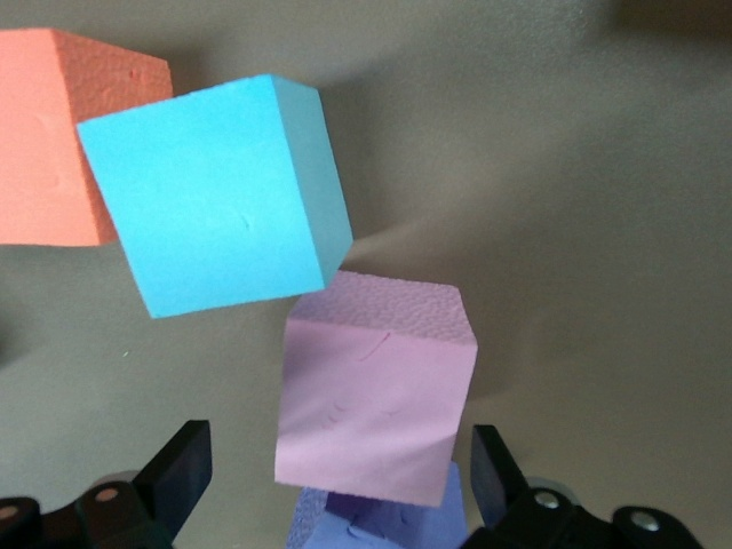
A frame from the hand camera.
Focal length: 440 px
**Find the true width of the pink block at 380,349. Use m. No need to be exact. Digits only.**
0.06

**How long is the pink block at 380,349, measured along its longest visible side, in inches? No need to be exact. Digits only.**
3

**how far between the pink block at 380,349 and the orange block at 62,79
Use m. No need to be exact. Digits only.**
0.12

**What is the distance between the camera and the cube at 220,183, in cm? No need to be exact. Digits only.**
12

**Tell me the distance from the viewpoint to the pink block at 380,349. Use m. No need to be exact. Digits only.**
0.14

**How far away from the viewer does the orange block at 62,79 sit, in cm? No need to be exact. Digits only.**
12

